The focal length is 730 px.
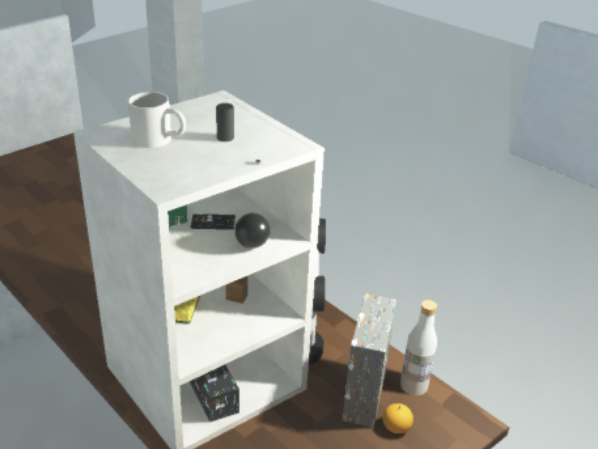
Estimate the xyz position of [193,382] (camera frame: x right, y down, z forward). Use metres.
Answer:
(-0.230, 0.345, 1.564)

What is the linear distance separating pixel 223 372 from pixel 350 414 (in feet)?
0.916

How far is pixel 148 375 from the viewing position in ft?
4.658

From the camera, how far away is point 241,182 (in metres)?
1.209

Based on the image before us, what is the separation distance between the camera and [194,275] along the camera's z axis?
1.288 m

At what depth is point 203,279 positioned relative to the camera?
1.280m

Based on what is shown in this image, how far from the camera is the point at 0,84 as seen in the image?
2.370m

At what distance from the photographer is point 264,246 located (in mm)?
1374

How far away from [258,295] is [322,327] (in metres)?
0.297

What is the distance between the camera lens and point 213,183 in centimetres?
117.9

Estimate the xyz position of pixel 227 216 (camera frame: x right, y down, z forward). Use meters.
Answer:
(-0.144, -0.016, 1.455)

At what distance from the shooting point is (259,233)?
4.356 ft

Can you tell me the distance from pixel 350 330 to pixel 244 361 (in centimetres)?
28.9

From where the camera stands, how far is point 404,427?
150.2 cm

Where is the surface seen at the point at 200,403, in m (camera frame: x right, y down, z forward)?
(-0.209, 0.384, 1.539)

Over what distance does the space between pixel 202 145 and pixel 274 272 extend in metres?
0.367
